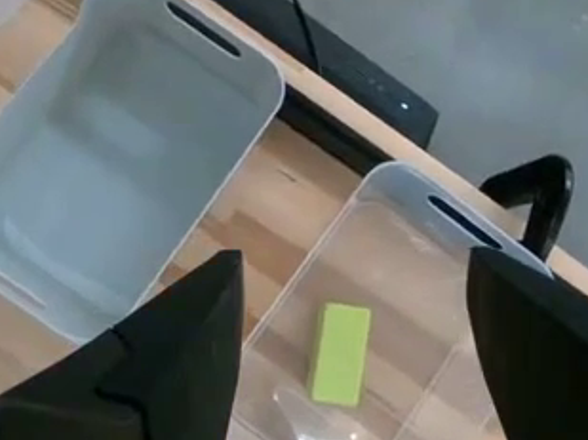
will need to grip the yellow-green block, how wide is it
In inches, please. 1.2 in
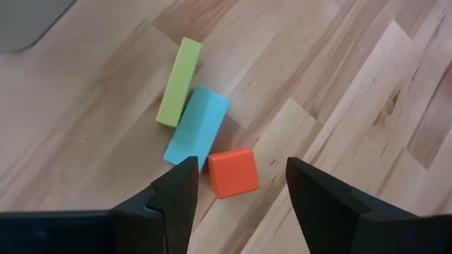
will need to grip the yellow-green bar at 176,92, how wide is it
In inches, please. 0.5 in
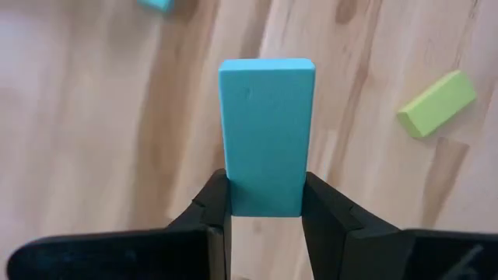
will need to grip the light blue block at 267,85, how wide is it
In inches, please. 1.1 in
